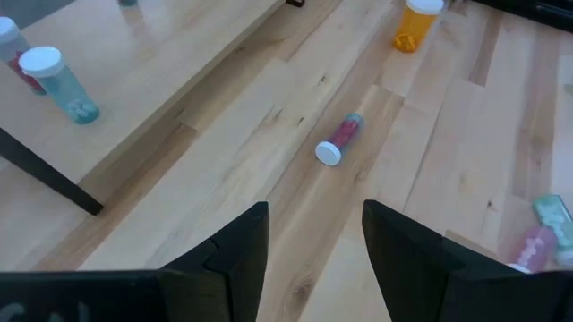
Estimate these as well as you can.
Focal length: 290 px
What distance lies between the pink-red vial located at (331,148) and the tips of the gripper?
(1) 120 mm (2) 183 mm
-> (2) 183 mm
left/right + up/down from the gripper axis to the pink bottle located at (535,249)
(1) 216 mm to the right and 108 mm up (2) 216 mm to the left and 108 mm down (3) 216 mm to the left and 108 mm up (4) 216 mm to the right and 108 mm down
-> (4) 216 mm to the right and 108 mm down
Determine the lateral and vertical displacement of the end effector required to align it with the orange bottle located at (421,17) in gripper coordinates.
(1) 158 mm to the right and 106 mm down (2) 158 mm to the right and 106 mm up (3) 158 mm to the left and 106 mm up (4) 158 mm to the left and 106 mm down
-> (2) 158 mm to the right and 106 mm up
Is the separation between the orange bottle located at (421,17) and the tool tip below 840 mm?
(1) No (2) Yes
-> (2) Yes
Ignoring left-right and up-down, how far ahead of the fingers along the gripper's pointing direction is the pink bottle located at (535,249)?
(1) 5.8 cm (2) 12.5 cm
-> (2) 12.5 cm
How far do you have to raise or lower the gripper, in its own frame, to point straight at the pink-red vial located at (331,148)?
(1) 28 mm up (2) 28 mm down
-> (2) 28 mm down
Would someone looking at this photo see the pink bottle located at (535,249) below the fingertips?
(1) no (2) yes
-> (2) yes
